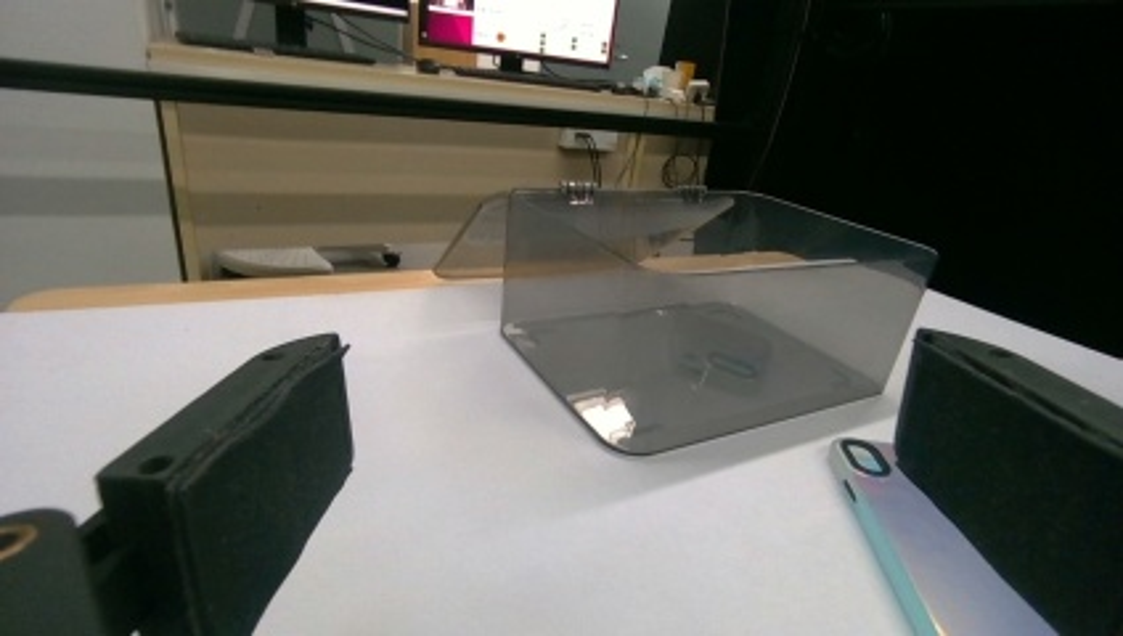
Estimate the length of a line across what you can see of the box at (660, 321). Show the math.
Real span ≈ 25.8 cm
Edges: (501, 321), (909, 321)
Apparent span = 909 − 501 = 408 px
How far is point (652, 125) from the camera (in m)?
1.34
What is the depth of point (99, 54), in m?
1.06
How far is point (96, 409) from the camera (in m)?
0.27
